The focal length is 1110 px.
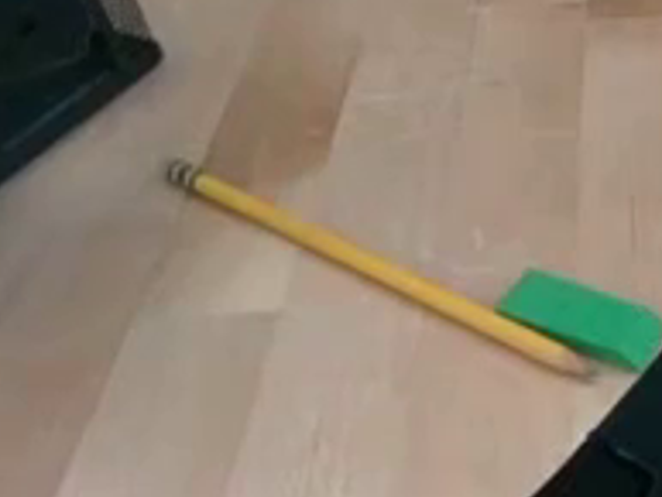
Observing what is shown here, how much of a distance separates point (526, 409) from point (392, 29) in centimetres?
21.3

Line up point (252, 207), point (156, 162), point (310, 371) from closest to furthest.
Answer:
point (310, 371) < point (252, 207) < point (156, 162)

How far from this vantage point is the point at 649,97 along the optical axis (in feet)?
1.317

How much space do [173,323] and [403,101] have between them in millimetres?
124

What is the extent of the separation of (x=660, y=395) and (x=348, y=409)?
0.839ft

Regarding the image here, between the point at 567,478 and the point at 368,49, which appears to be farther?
the point at 368,49

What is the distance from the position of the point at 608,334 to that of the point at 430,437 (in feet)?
0.194

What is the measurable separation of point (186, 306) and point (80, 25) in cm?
9.4

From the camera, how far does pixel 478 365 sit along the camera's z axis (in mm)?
331

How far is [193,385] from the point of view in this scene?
35.4 cm

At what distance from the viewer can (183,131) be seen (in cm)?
45.2

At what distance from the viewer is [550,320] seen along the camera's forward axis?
33.3cm

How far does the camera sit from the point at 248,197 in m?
0.406

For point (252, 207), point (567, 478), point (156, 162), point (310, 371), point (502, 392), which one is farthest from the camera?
point (156, 162)

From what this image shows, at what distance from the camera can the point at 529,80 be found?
1.402 feet

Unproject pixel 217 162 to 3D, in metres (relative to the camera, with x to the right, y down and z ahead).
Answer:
(-0.039, -0.032, 0.432)

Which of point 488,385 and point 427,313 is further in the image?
point 427,313

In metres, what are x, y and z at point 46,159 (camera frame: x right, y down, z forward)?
(-0.102, -0.034, 0.457)

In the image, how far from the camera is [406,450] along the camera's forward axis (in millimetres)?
317

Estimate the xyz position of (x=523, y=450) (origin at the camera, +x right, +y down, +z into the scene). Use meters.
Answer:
(0.052, 0.056, 0.306)

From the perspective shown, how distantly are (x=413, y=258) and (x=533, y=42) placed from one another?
12.6 cm

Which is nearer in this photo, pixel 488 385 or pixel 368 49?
pixel 488 385

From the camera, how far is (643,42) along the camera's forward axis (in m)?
0.428
